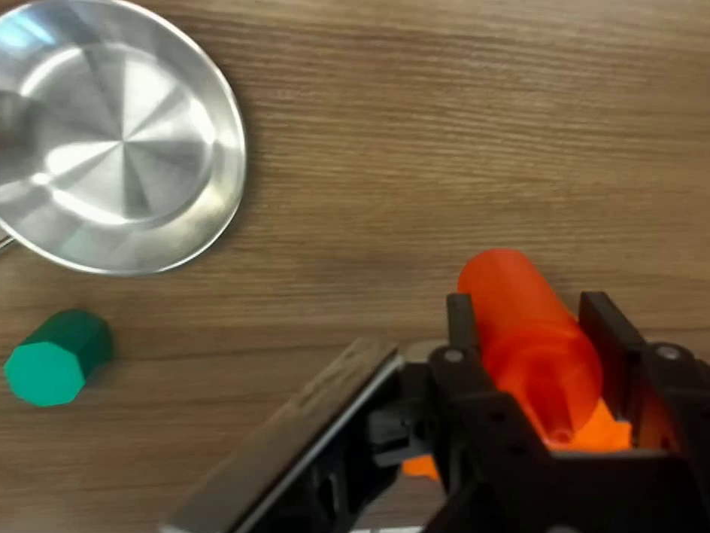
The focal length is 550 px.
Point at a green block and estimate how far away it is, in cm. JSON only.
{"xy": [53, 362], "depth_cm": 30.0}
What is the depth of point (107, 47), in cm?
27.7
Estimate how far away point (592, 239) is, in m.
0.362
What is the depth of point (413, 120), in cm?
32.0
